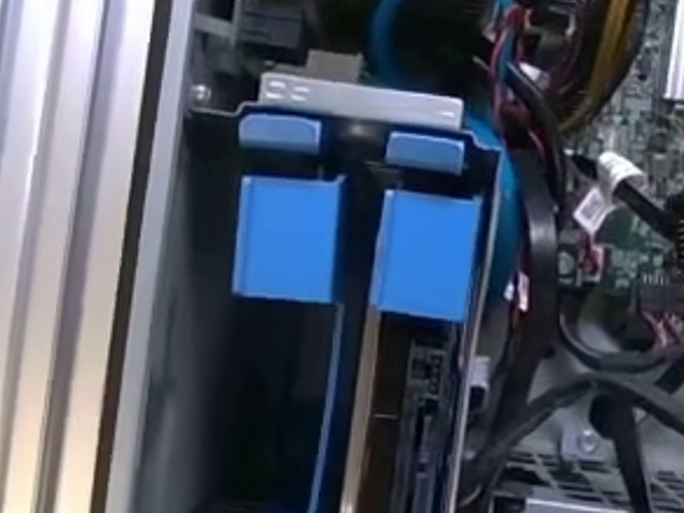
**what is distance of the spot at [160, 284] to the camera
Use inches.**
7.7

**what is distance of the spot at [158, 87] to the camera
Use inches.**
7.5

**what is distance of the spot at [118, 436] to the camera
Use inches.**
7.5

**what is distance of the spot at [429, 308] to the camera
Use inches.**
7.8

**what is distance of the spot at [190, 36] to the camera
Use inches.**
7.6

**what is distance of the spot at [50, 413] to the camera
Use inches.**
14.3

